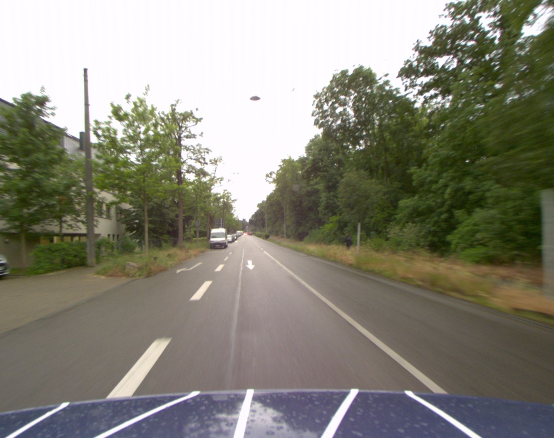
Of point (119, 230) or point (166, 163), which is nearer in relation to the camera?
point (166, 163)

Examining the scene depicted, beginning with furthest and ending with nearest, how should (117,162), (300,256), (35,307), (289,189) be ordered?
(289,189) > (300,256) > (117,162) > (35,307)

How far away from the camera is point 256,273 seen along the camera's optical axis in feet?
42.5

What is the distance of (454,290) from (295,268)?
7.65 m

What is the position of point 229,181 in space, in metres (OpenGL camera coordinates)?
(-7.19, 5.36, -44.88)

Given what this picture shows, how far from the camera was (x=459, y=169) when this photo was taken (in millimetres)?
21317

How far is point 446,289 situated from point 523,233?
24.1 feet

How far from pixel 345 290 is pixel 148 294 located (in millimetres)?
5890

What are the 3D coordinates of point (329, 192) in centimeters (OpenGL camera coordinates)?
(658, 330, -4073)

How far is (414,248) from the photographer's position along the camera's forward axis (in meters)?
21.1

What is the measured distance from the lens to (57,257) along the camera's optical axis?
535 inches

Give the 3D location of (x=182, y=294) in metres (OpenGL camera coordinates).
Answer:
(-2.80, -2.21, -8.74)

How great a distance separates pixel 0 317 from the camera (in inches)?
249

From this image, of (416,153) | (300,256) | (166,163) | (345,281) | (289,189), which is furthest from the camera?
(289,189)

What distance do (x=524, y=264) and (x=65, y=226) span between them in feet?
86.3

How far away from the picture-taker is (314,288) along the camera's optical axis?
376 inches

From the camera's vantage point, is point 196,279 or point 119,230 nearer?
point 196,279

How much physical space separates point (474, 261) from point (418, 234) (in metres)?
6.87

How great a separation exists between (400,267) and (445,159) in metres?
13.3

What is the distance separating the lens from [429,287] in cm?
914

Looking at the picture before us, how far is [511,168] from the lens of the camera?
21.1ft

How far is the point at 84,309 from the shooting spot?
726 centimetres
